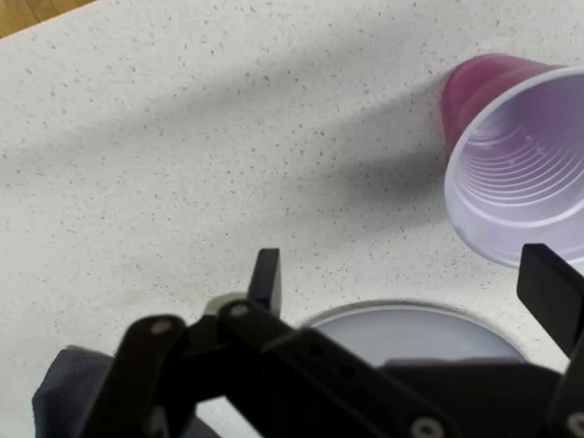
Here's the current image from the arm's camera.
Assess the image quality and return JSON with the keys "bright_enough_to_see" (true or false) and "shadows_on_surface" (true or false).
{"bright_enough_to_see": true, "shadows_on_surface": true}
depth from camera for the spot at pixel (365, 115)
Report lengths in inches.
About 11.5 in.
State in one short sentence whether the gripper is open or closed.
The gripper is open.
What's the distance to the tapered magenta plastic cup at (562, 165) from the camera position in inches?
The tapered magenta plastic cup at (562, 165) sits about 9.2 in away.
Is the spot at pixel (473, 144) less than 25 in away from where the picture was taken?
yes
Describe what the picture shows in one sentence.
A black gripper hovers over a speckled white surface with a pink plastic cup lying on its side, a round pale grey object partly hidden by the gripper, and a dark item in the lower left corner.
